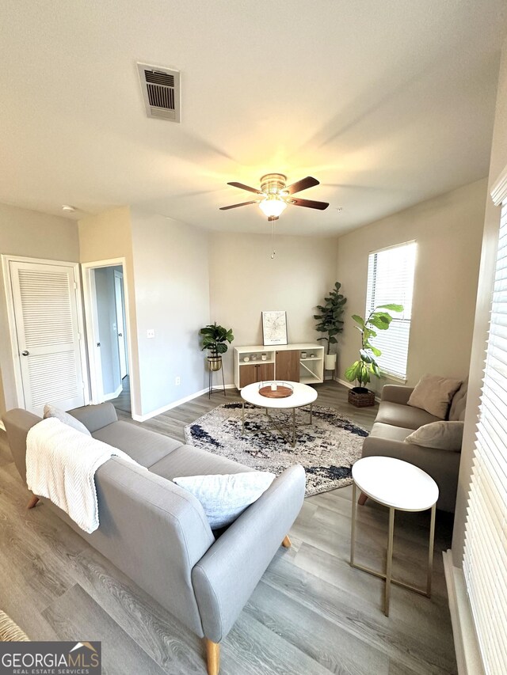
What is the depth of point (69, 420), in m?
1.77
